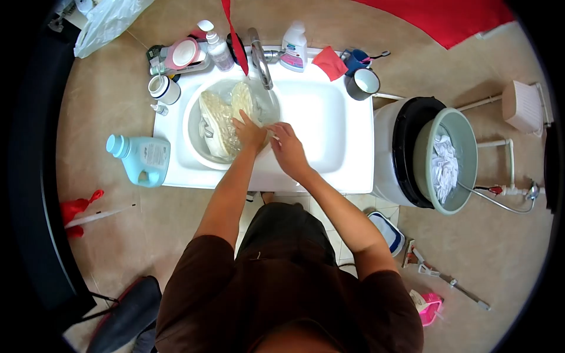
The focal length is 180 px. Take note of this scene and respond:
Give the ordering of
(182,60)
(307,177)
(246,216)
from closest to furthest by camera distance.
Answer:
(307,177), (182,60), (246,216)

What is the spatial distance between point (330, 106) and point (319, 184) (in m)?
0.378

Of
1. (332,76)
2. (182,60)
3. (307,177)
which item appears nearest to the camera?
(307,177)

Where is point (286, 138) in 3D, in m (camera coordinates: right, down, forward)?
(0.007, -0.064, 0.398)

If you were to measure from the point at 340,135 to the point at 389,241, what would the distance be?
142.7cm

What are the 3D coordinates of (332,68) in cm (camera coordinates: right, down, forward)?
(17.3, -34.2, 54.5)

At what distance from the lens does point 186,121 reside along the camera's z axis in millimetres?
556

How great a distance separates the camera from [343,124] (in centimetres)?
59.4

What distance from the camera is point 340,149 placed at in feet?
1.980

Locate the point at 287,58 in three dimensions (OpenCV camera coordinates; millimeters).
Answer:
(14, -346, 501)

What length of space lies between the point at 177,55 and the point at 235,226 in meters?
0.547

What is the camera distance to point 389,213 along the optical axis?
142.8 centimetres

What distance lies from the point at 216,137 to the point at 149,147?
227 mm

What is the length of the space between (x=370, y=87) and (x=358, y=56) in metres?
0.129

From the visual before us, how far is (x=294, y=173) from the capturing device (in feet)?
1.278

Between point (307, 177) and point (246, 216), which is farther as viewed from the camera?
point (246, 216)

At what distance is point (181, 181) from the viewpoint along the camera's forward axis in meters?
0.644

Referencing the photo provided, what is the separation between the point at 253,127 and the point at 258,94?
0.601 feet

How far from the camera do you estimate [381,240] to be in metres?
0.312

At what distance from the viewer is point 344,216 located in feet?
1.165

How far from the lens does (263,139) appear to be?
54.6 centimetres

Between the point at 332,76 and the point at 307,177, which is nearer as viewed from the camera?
the point at 307,177
